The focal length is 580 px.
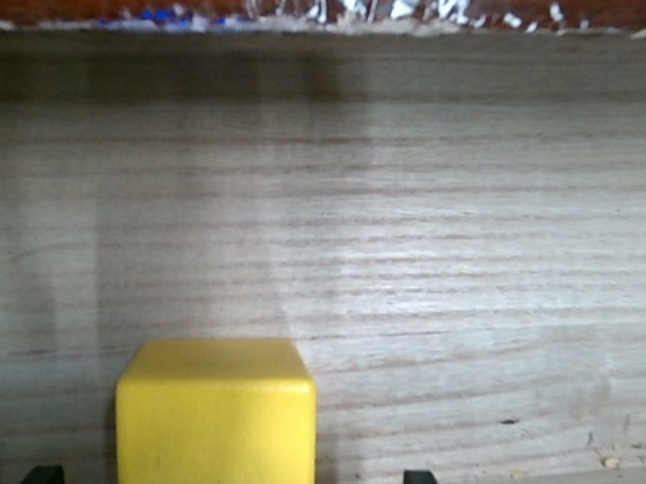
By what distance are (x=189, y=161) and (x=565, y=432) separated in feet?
0.524

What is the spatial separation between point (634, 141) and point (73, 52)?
0.613 ft

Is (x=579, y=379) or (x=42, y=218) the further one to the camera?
(x=579, y=379)

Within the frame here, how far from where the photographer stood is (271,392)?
0.142 m

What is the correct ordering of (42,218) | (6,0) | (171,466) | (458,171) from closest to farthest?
(6,0) → (171,466) → (42,218) → (458,171)

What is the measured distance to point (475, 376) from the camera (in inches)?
7.84

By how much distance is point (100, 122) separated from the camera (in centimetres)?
17.6

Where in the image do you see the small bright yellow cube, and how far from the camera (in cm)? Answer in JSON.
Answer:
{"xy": [217, 450], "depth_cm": 14.0}

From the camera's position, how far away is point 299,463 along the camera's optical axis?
14.3cm

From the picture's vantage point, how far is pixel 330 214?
18.9cm

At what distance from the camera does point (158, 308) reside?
0.592ft

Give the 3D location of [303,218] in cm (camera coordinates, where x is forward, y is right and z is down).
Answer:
(18.8, -0.7, -0.7)

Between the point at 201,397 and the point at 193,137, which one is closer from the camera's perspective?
the point at 201,397

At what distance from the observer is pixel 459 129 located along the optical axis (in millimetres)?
195

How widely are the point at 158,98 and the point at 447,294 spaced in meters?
0.114

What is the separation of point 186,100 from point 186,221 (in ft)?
0.125

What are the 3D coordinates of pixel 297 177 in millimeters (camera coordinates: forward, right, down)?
(187, -8, -21)

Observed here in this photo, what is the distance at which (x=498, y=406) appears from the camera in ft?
0.659
